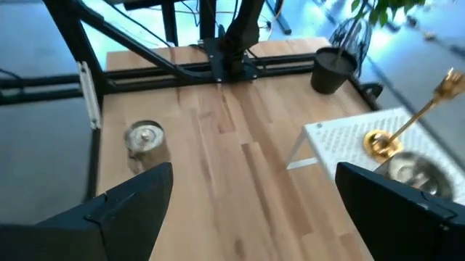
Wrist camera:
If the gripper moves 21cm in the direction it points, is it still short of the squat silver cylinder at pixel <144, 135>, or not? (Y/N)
Y
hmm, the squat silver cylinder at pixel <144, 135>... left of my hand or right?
left
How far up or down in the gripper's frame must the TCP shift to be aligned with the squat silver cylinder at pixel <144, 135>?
down 11.4cm
